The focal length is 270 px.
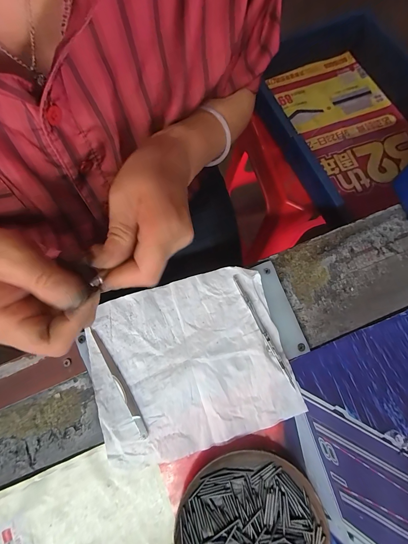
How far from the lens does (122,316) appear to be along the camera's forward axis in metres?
0.251

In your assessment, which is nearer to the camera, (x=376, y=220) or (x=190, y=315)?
(x=190, y=315)

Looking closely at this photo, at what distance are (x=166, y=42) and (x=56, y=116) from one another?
0.326 ft

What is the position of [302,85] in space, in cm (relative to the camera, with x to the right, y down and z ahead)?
(21.1, -39.6, 56.5)

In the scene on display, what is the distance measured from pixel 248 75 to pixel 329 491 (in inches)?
15.54

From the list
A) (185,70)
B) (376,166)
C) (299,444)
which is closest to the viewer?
(185,70)

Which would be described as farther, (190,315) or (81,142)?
(190,315)

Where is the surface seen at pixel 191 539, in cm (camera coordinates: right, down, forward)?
(-1.0, 20.9, 20.7)

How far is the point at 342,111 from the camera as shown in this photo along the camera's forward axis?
21.00 inches

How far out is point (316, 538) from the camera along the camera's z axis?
0.672 feet

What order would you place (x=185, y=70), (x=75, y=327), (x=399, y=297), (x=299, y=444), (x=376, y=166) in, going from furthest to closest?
(x=376, y=166), (x=399, y=297), (x=299, y=444), (x=185, y=70), (x=75, y=327)

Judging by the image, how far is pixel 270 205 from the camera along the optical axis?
0.549 m

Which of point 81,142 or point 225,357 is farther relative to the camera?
point 225,357

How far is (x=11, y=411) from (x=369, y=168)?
2.092 feet

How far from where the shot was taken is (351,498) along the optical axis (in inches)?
8.73

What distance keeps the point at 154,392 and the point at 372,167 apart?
0.540 meters

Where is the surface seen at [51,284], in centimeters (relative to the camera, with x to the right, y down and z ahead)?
(-9.3, 0.8, 16.1)

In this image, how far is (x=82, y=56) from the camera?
0.176 metres

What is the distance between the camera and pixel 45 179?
21.8cm

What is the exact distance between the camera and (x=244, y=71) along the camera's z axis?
27.4 cm

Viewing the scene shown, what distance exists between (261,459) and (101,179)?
282 mm

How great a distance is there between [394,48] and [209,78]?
53.3 centimetres

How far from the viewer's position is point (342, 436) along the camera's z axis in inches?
9.21
